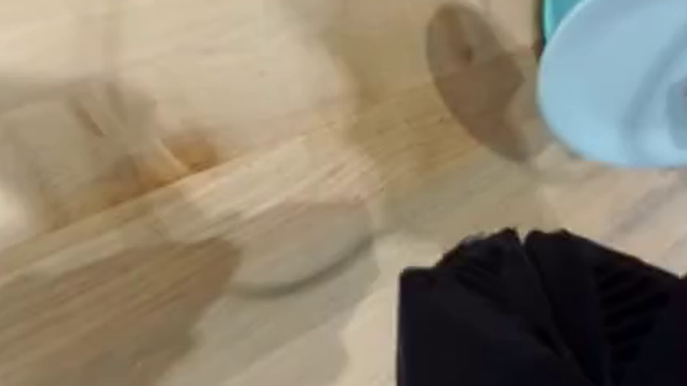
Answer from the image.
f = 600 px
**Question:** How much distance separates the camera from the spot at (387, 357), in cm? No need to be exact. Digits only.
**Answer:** 32

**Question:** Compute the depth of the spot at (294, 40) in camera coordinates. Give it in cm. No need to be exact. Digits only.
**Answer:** 29

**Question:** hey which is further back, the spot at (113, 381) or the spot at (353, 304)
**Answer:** spot at (353, 304)

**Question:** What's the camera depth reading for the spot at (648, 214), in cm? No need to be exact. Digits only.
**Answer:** 45

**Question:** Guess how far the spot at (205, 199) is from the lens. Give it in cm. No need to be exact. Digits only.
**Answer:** 27

